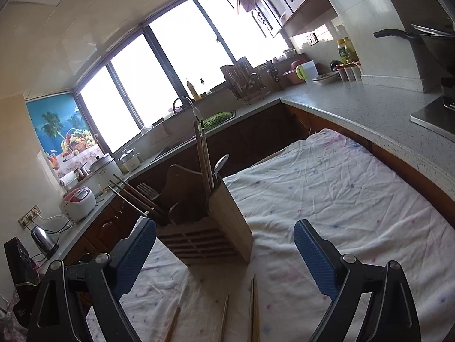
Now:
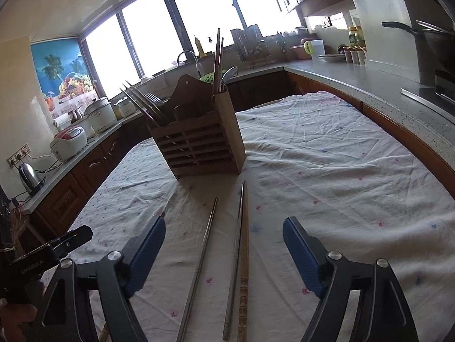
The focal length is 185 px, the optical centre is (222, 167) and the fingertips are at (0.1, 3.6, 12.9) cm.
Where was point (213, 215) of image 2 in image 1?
[226, 314]
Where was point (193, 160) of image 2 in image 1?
[199, 254]
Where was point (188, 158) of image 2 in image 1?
[194, 252]
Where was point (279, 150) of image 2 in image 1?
[288, 231]
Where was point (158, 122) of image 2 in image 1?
[156, 221]
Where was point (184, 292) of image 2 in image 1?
out of view
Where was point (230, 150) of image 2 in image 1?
[234, 248]
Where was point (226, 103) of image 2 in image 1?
[223, 199]
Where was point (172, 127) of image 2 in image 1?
[171, 228]
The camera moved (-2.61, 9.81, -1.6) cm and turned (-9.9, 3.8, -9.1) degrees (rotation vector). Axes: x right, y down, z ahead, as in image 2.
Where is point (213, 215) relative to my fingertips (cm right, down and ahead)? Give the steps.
Same point in image 1: (226, 314)
Lens distortion: too large to triangulate
Estimated depth: about 24.2 cm
Right of the camera = (x - centre x) * depth / focal length = (213 - 222) * 24.2 / 185 = -1.2 cm
Down from the camera = (y - centre y) * depth / focal length = (215 - 167) * 24.2 / 185 = 6.3 cm
Offset = (right, down, depth) - fingertips = (-1.2, 6.3, 24.2) - (0.1, 3.6, 12.9) = (-1.3, 2.7, 11.3) cm
Between the fingers? no
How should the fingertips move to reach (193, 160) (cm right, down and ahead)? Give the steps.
Same point in image 1: (199, 254)
Lens distortion: too large to triangulate
Estimated depth: about 31.6 cm
Right of the camera: about -5.1 cm
Down from the camera: about -1.3 cm
Offset = (right, down, depth) - fingertips = (-5.1, -1.3, 31.6) - (0.1, 3.6, 12.9) = (-5.2, -4.9, 18.7) cm
Between the fingers? no
